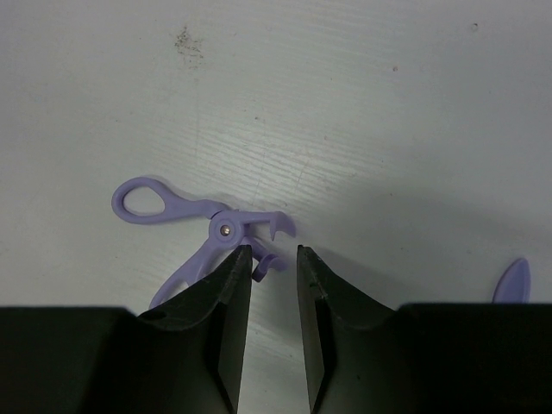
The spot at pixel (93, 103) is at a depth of 188 mm.
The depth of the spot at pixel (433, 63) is 158 mm.
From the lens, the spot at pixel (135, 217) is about 182 mm away.
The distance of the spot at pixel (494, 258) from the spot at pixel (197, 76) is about 170 mm.
